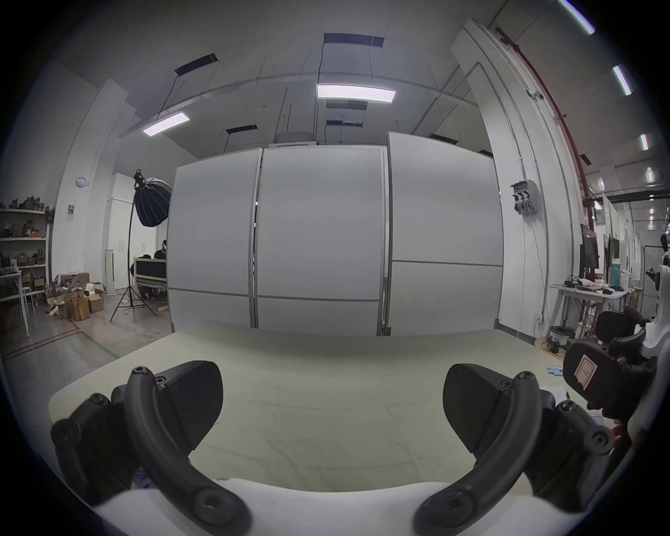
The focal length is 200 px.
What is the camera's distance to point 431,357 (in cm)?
77.4

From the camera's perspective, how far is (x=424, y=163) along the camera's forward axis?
4.523ft

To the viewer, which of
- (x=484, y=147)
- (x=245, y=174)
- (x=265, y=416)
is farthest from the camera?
(x=484, y=147)

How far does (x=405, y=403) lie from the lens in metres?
0.493

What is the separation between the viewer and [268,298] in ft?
4.734

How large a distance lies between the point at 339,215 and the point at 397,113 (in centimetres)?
593.1

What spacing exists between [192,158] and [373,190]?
934.3 cm

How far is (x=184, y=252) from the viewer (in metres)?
1.420

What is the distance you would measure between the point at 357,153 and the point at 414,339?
4.544 feet

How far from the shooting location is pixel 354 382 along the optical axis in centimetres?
61.9

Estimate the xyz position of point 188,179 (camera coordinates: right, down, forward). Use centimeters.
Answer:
(-136.1, -82.9, 138.6)

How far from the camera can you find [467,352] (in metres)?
0.782

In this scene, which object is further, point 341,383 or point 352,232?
point 352,232

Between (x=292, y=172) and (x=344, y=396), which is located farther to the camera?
(x=292, y=172)

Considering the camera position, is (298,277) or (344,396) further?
(298,277)

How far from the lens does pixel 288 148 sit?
4.564ft

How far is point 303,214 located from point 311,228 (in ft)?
0.395

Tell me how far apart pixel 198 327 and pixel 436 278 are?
1688 mm

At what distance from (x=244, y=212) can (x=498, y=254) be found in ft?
7.329

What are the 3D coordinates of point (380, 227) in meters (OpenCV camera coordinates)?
(0.334, -0.302, 1.411)

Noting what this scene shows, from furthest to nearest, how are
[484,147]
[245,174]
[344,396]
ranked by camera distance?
[484,147]
[245,174]
[344,396]

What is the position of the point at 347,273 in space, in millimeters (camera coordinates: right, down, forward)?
(86, 33, 1430)

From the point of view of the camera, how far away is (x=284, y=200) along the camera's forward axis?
141.0 centimetres
